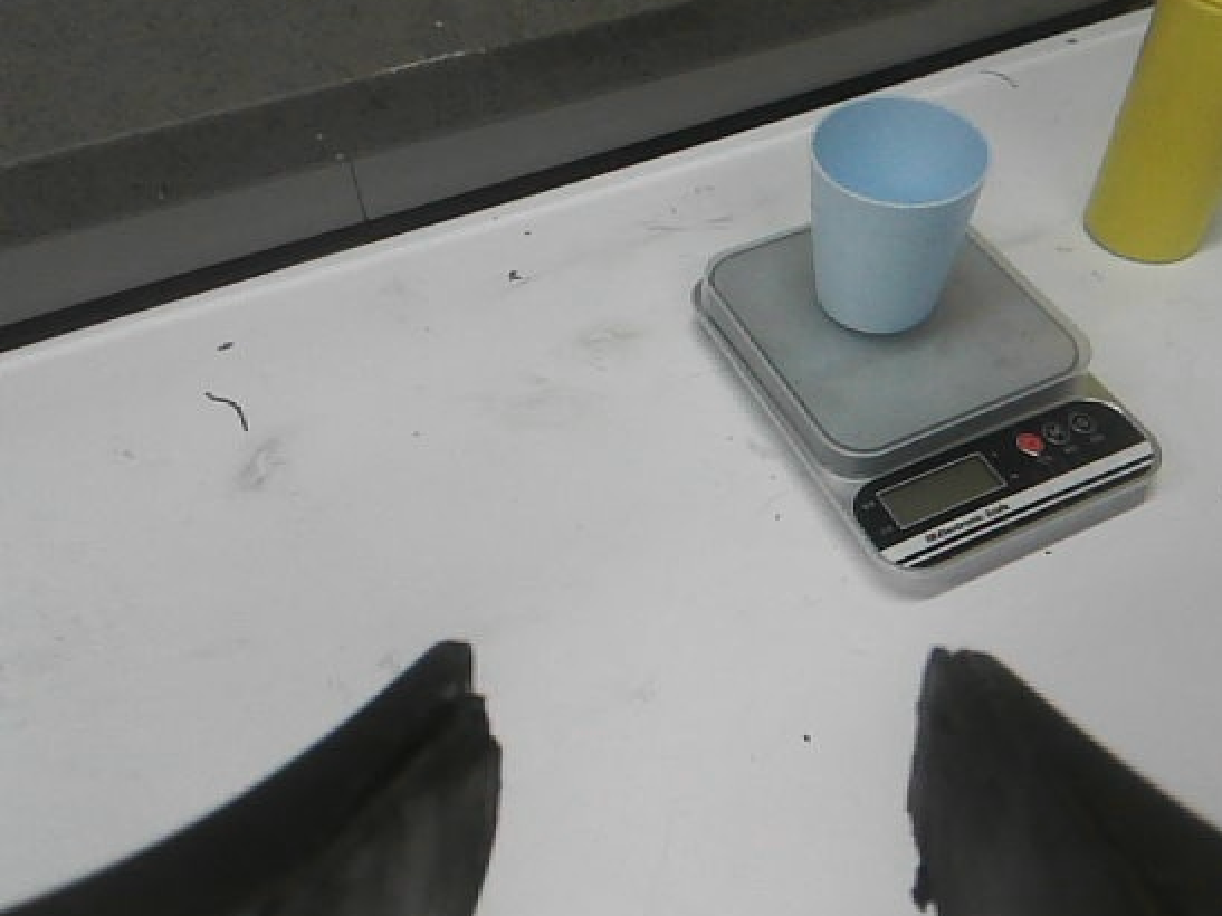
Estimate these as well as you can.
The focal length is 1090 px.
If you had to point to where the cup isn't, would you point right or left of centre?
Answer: left
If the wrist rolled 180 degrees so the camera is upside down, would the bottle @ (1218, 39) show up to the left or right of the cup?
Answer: left
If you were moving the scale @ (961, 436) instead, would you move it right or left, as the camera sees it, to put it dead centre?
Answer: left
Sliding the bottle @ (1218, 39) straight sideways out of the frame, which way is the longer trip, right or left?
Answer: left
